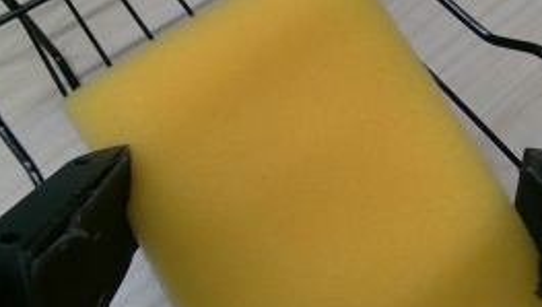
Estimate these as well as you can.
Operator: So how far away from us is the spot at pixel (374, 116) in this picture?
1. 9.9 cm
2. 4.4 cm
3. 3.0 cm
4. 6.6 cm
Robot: 1.
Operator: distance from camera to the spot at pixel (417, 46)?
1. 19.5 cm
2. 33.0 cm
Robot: 1.
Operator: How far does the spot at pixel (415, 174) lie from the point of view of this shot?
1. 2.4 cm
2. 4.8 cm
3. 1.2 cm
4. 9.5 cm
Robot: 4.
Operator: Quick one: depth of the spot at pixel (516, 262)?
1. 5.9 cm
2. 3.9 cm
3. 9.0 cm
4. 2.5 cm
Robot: 3.
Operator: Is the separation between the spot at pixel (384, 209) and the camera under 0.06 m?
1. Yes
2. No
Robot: 2.
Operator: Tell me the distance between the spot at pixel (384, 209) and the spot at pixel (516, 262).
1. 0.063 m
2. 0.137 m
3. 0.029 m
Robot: 3.
